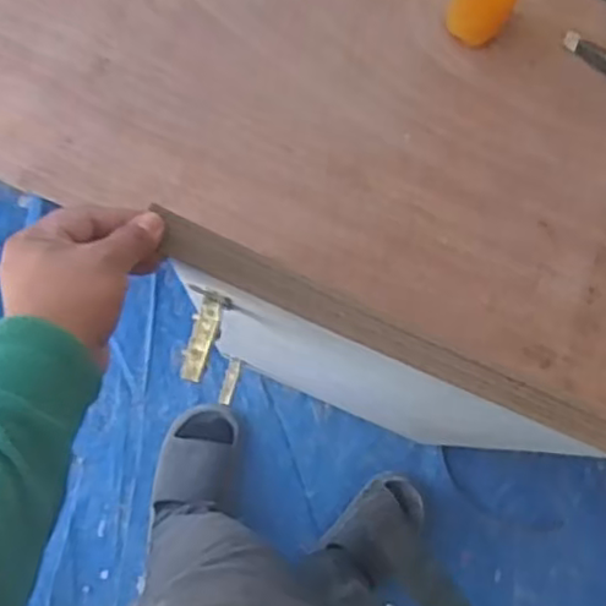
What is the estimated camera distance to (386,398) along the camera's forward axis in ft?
4.06

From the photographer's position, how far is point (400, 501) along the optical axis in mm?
1202

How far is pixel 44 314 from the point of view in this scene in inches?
17.57

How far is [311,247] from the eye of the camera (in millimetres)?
651

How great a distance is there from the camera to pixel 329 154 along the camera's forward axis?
659 millimetres

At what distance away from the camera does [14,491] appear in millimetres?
387

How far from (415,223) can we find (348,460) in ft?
2.19

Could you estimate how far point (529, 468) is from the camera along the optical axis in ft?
4.06

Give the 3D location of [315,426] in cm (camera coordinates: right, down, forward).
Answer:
(2.1, 19.9, 123.6)

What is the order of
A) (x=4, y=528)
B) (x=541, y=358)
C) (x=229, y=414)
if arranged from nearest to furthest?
(x=4, y=528), (x=541, y=358), (x=229, y=414)

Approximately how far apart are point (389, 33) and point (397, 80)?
3.9 centimetres

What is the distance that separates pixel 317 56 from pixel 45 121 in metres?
0.22

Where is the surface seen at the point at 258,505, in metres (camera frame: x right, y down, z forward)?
(-0.068, 0.320, 1.218)

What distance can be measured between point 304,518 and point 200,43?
0.80 m

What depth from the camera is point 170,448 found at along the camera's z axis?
1185 mm

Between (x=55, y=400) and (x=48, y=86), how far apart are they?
326 millimetres

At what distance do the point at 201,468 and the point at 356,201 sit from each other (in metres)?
0.67

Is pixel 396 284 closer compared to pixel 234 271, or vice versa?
pixel 234 271

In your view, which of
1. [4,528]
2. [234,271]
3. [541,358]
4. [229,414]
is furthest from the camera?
[229,414]

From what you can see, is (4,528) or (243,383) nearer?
(4,528)

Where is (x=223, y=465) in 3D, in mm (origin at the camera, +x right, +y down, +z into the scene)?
(-121, 254, 1206)

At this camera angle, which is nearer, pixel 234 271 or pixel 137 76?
pixel 234 271

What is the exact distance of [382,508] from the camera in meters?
1.19
